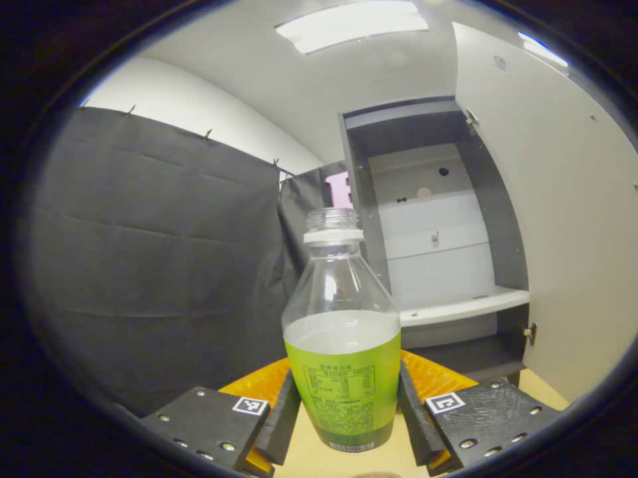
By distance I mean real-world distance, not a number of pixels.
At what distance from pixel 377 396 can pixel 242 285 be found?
1076 millimetres

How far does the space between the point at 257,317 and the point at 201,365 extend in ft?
1.46

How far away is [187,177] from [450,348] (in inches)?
57.51

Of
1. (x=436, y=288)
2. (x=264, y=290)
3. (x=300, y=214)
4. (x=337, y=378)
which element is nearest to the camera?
(x=337, y=378)

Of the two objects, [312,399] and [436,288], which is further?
[436,288]

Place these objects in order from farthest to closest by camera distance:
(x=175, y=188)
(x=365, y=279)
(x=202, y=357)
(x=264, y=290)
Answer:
(x=264, y=290)
(x=175, y=188)
(x=202, y=357)
(x=365, y=279)

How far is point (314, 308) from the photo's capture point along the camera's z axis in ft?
0.32

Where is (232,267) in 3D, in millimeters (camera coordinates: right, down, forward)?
(-455, 168, 1036)

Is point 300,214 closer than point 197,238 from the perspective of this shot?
No

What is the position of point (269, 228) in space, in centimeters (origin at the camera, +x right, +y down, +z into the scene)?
(-31.6, -7.9, 132.4)

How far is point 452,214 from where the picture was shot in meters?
0.65

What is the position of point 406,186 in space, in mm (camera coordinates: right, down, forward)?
(336, -236, 754)

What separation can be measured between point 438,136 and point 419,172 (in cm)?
19.2

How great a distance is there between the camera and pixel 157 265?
2.377ft

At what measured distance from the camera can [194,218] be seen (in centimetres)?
93.3

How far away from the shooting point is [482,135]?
0.37 meters

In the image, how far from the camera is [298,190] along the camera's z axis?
1.49 metres

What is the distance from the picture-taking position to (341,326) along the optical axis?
89 mm

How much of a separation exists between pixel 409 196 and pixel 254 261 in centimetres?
87.9

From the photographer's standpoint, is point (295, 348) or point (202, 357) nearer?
point (295, 348)

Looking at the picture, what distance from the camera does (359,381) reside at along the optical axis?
78 millimetres

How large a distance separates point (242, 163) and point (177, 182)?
0.52 meters

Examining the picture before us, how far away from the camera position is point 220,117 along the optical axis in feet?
5.12
